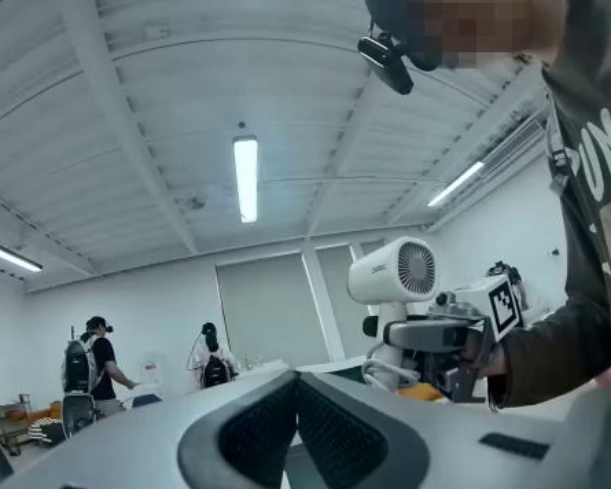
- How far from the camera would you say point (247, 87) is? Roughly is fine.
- Roughly 1.36 m.
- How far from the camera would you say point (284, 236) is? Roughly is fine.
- Roughly 3.54 m.
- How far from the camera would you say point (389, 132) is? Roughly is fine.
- Roughly 2.17 m.
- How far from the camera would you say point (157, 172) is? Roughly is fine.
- Roughly 1.68 m.
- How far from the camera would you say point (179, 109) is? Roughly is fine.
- Roughly 1.31 m.
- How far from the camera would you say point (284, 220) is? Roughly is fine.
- Roughly 3.41 m.
